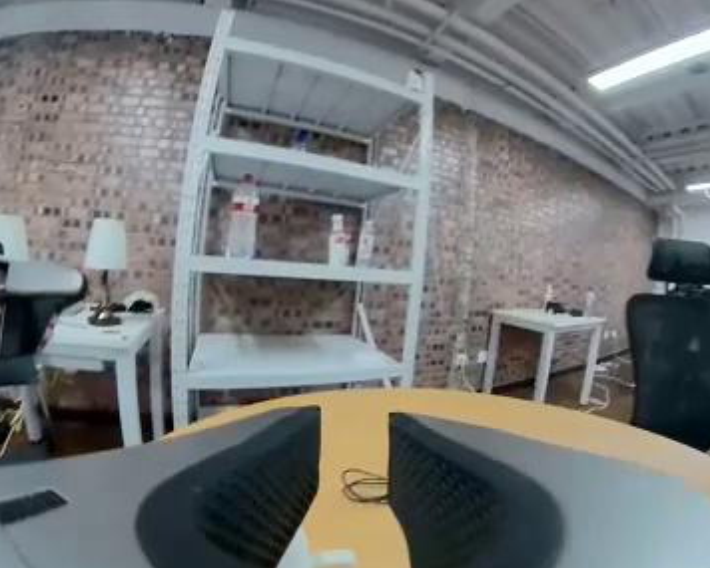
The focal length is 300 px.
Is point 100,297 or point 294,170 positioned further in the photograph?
point 100,297

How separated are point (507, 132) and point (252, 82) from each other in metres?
1.98

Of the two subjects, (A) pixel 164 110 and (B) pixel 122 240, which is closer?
(B) pixel 122 240

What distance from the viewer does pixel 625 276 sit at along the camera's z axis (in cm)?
290.2

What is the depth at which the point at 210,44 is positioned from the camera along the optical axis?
1.34 meters

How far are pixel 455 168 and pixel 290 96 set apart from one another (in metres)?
1.23

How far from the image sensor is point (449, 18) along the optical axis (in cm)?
124.8

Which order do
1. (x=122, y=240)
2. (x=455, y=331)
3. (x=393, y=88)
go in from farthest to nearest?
(x=455, y=331) → (x=393, y=88) → (x=122, y=240)

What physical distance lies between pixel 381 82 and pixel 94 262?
49.47 inches

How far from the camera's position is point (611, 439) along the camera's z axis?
16.74 inches

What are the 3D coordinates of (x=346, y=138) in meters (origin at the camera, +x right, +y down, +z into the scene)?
(-0.054, -0.822, 1.592)

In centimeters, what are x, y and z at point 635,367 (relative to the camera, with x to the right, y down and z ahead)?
(88.8, 28.1, 73.4)

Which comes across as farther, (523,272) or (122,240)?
(523,272)

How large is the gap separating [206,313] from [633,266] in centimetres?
456.1

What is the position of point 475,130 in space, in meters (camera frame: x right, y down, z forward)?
(0.891, -1.133, 1.973)

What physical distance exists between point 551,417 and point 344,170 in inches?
38.61

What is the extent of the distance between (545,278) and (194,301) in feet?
8.53

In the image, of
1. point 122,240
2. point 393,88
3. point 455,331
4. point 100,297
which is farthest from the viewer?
point 455,331

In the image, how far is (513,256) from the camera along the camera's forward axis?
2176 mm

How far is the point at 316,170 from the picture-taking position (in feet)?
3.48

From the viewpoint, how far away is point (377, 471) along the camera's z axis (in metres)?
0.39

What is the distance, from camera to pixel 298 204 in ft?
5.20

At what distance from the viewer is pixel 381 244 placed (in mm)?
1792
